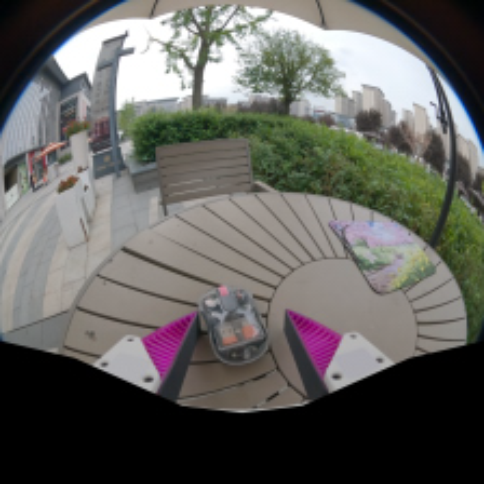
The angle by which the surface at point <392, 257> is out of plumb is 90°.
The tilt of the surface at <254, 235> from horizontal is 0°.
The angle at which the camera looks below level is 36°.
